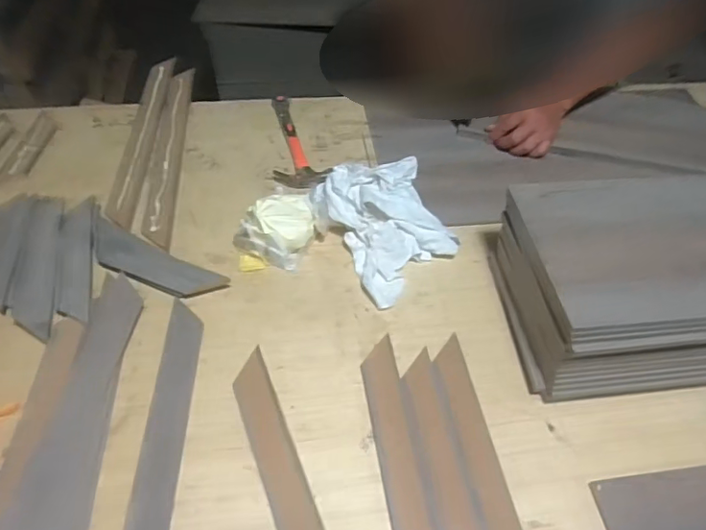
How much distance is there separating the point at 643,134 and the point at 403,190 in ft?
1.796

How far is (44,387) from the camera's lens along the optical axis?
2.198 feet

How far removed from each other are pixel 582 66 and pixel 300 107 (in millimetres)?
550

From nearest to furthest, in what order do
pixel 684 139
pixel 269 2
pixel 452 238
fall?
pixel 452 238
pixel 684 139
pixel 269 2

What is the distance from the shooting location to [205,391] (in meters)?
0.686

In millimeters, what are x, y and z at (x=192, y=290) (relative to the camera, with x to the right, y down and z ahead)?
(-226, 36, 779)

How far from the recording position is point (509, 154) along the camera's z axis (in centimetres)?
103.7

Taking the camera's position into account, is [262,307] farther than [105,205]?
No

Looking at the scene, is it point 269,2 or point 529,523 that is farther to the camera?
point 269,2

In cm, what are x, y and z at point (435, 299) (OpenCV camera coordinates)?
(12.4, 5.1, 80.5)

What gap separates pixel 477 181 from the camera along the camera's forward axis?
1.078 meters

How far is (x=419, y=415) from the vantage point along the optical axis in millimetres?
657

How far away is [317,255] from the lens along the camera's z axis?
2.786ft

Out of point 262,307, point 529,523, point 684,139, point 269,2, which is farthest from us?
point 269,2

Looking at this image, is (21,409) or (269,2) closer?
(21,409)

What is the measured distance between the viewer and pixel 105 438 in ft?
2.086

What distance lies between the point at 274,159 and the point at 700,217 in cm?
68.4

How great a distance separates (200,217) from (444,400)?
0.490 metres

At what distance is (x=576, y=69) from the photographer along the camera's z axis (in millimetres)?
1000

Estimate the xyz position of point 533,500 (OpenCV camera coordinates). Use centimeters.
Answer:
(20.3, 26.4, 60.4)

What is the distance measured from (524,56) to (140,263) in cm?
74.8

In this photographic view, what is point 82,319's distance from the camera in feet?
2.414

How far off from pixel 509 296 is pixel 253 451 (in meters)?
0.404
